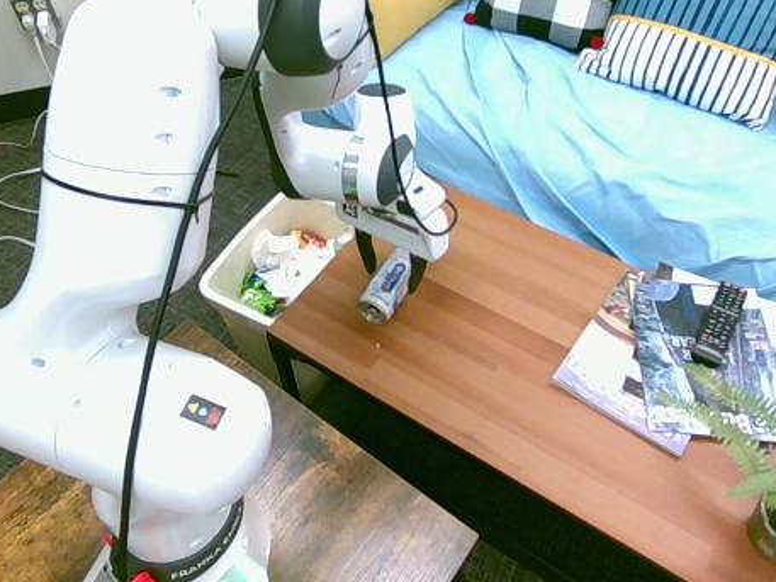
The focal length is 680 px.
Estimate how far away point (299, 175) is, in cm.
86.8
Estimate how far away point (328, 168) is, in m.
0.859
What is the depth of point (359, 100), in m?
0.907
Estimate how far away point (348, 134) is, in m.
0.875
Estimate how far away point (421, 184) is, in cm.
98.5
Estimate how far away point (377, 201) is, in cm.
87.3
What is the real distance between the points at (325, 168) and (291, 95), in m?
0.166
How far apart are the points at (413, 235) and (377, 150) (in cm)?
19.5
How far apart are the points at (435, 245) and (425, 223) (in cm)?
4.1
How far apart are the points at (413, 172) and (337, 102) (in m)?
0.234
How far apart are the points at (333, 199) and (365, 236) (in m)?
0.214
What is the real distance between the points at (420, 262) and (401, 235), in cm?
5.9
